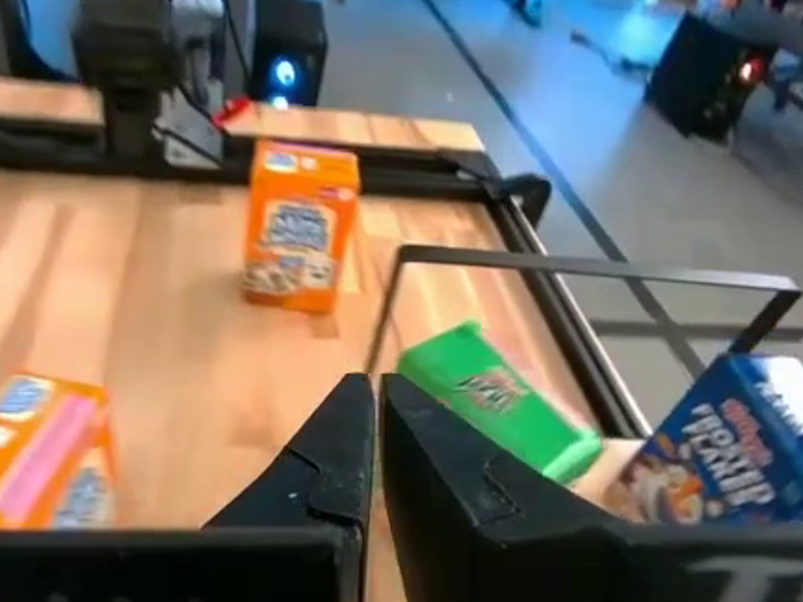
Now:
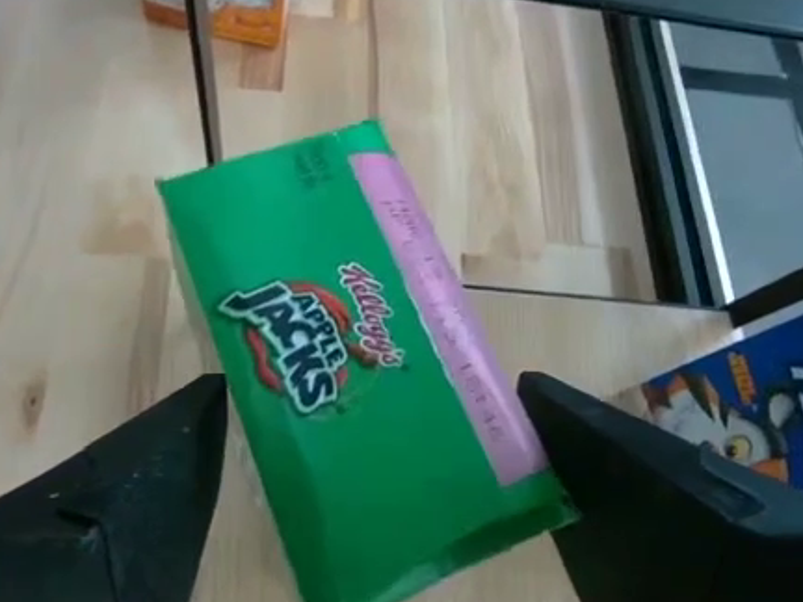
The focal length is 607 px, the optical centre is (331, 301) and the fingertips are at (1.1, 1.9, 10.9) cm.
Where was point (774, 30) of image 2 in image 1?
[628, 275]
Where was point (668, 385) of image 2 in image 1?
[631, 470]
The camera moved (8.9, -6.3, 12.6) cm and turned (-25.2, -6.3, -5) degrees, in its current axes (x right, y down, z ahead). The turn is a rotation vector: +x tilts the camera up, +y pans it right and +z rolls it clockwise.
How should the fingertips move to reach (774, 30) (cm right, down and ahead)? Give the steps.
Match in image 1: (628, 275)
Lens distortion: small, but there's too little parallax to triangulate reliably
Depth ~ 11.0 cm
Right of the camera ~ 8.2 cm
Down from the camera ~ -5.0 cm
Offset = (right, down, depth) - fingertips = (8.2, -5.0, 11.0) - (1.1, 1.9, 10.9) = (7.1, -6.9, 0.1) cm
Is that point where the fingertips would close? no
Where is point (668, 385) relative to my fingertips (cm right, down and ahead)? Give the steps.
Match in image 1: (631, 470)
Lens distortion: small
With the camera's turn undone = (631, 470) rotated by (25.2, 6.3, 5) degrees = (703, 229)
Parallax in y = 229 - 385 = -156 px
Pixels from centre = 229 - 301 = -72 px
Depth = (focal length * move down - pixels from centre * move ahead) / parallax = (607 * (-6.3) - (-72) * 12.6) / (-156) = (-3824.1 - (-907.2)) / (-156) = -2916.9 / (-156) = 18.7 cm
Right of the camera = (x - centre x) * depth / focal length = (668 - 331) * 18.7 / 607 = 10.4 cm
Down from the camera = (y - centre y) * depth / focal length = (385 - 301) * 18.7 / 607 = 2.6 cm
Offset = (right, down, depth) - fingertips = (10.4, 2.6, 18.7) - (1.1, 1.9, 10.9) = (9.3, 0.7, 7.8) cm
Is that point where the fingertips would close? no
